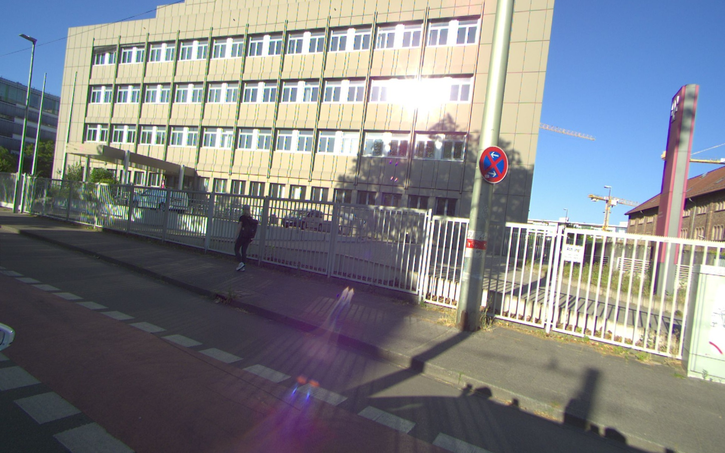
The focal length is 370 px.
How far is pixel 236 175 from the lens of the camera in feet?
125

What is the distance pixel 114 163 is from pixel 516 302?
4071 centimetres

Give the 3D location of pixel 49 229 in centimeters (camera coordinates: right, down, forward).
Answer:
(-1248, -28, 1476)

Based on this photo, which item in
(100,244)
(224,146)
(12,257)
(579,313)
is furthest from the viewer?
(224,146)

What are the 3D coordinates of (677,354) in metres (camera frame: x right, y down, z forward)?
(4.88, 1.76, 5.79)

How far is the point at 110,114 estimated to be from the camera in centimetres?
4492

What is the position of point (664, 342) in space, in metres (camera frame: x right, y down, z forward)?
(4.93, 1.67, 6.13)

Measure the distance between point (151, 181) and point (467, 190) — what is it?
35.3 meters

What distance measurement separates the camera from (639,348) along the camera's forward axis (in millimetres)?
5991

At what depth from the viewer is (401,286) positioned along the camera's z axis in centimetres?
862

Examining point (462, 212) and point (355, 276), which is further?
point (462, 212)

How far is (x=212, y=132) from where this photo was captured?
41.6 metres

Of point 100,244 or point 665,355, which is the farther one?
point 100,244

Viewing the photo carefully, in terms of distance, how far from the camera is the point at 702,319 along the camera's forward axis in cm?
524

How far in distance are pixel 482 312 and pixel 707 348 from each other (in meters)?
3.23

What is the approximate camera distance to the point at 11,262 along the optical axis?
8000 millimetres

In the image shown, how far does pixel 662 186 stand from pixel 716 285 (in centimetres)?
823

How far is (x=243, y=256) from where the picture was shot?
9714 millimetres

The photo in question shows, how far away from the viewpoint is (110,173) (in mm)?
41442

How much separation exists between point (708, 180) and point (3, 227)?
77668mm

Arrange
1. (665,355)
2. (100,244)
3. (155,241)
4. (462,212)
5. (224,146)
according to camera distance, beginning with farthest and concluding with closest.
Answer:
(224,146) > (462,212) > (155,241) > (100,244) > (665,355)

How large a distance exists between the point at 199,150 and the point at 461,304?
1544 inches

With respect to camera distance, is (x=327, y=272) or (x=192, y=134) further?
(x=192, y=134)
